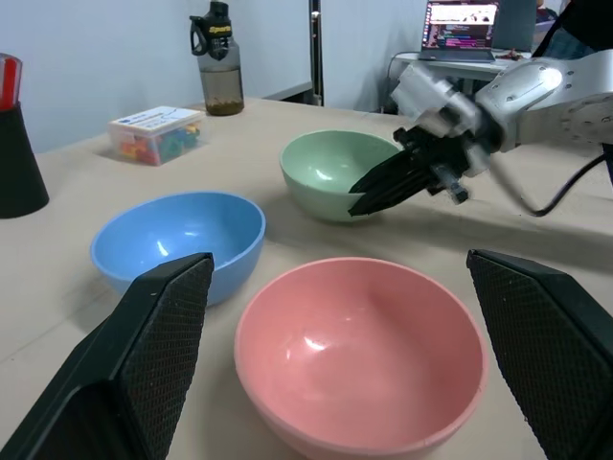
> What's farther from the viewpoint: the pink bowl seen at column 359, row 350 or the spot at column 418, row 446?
The pink bowl seen at column 359, row 350, I'd say.
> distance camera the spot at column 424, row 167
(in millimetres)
326 millimetres, roughly.
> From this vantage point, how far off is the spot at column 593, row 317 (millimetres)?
The spot at column 593, row 317 sits about 64 millimetres away.
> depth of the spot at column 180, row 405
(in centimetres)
Depth: 7.7 centimetres.
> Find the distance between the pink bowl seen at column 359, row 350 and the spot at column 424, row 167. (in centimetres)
Somewhere around 16.5 centimetres.
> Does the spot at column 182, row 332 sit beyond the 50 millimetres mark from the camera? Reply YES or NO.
YES
